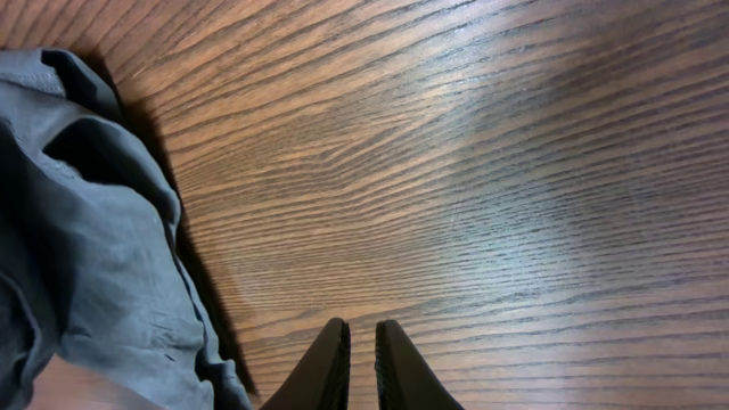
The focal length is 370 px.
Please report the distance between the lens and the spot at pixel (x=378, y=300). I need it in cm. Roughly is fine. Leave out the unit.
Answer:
21
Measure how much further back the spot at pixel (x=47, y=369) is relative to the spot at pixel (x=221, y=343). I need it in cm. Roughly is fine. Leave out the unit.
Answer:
22
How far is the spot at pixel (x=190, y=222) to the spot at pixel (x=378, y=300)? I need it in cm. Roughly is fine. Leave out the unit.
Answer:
13
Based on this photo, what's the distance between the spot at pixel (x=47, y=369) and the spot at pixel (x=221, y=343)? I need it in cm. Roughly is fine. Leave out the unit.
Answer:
41
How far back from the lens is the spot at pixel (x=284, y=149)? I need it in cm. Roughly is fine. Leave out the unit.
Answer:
18
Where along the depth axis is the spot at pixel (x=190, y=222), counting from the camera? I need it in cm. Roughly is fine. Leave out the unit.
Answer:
24
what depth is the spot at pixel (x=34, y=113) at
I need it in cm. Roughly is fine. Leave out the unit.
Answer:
20
